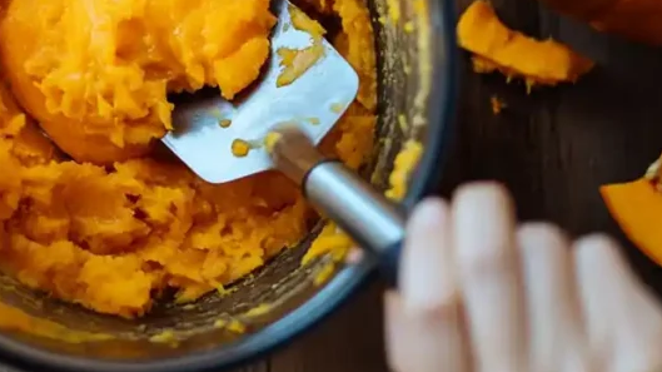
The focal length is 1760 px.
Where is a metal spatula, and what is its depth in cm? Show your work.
Pixel: (292, 135)
Endpoints: (248, 89), (399, 248)
Size in pixels = √((399 − 248)² + (248 − 89)²) = 219 px
True size ≈ 8.6 cm
Depth = focal length × true size ÷ size in pixels = 1760 × 8.6 ÷ 219 = 69.1 cm
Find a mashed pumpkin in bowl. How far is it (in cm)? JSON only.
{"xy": [125, 39], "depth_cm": 68.5}
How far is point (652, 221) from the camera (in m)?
0.717
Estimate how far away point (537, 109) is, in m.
0.732
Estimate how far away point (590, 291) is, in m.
0.536
